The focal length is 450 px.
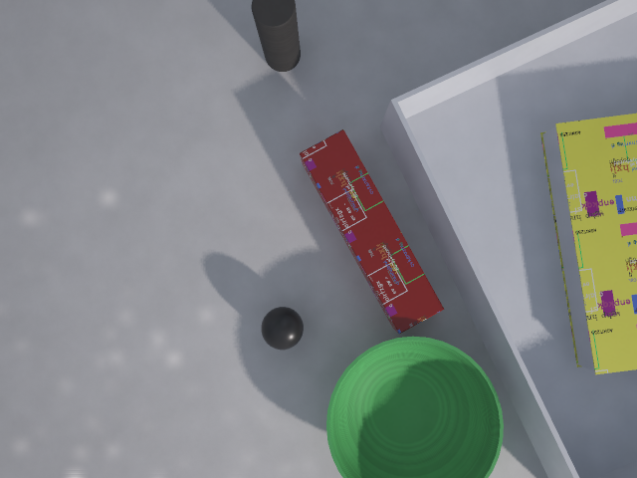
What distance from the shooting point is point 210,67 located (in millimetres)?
458

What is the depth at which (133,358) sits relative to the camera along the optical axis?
443mm

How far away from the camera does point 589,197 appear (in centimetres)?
41.4

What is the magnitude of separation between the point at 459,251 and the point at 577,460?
0.797ft

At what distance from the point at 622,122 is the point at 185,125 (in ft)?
1.369

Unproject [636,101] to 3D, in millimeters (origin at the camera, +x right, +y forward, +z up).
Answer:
(317, 449, 137)

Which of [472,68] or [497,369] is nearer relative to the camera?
[472,68]

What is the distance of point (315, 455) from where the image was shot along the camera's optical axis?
1.433ft

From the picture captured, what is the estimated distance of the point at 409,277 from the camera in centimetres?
40.7

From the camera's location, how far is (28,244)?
451mm

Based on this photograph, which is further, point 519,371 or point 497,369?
point 497,369

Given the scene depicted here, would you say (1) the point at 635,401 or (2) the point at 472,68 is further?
(1) the point at 635,401

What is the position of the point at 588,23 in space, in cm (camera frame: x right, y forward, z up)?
(24.6, 41.1, 19.7)

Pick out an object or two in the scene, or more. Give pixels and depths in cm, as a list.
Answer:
- bowl (414,413): 43.4 cm
- ball (282,328): 40.4 cm
- box (370,232): 41.0 cm
- cylinder (278,32): 37.9 cm

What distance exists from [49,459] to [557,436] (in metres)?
0.464

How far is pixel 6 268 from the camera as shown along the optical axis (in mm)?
449

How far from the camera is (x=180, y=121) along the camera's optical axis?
1.495 feet

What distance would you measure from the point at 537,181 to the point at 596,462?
0.901ft
